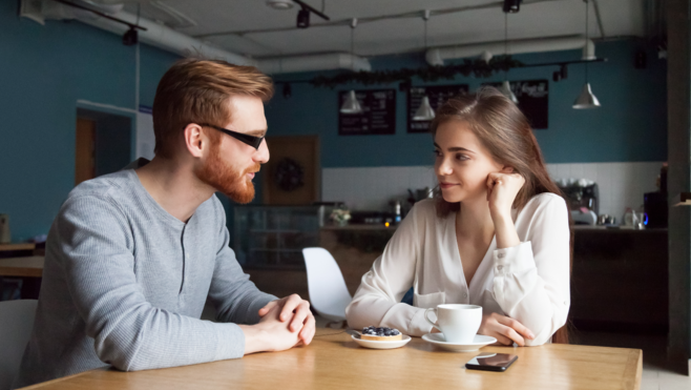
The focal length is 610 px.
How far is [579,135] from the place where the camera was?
7.57 metres

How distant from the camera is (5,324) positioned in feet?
4.74

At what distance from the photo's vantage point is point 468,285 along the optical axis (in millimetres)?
1756

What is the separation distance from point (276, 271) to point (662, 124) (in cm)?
484

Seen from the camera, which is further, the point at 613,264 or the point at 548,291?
the point at 613,264

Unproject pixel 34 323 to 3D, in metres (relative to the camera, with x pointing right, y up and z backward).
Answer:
(-0.75, -0.31, -1.47)

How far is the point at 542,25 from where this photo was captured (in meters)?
7.09

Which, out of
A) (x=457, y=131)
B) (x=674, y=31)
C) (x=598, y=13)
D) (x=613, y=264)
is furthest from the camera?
(x=598, y=13)

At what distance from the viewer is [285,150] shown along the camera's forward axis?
9068 millimetres

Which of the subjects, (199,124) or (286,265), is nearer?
(199,124)

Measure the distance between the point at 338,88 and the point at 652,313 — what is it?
204 inches

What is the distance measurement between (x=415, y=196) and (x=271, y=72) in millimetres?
2709

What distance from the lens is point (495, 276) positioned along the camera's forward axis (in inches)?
59.1

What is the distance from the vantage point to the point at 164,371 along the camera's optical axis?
1.08 m

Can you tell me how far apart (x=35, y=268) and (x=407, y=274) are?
2.34m

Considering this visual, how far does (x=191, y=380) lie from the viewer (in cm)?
103

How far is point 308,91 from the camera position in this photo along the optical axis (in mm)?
8860

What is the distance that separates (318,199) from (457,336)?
7590 mm

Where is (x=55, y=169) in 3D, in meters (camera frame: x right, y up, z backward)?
(-3.01, 0.26, -6.28)

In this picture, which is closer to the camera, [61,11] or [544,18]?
[61,11]

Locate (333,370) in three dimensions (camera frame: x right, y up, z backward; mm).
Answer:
(-22, -315, -1090)

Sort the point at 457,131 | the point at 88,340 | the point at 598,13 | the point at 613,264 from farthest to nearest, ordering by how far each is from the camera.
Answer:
the point at 598,13, the point at 613,264, the point at 457,131, the point at 88,340

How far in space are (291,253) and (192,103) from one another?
527cm
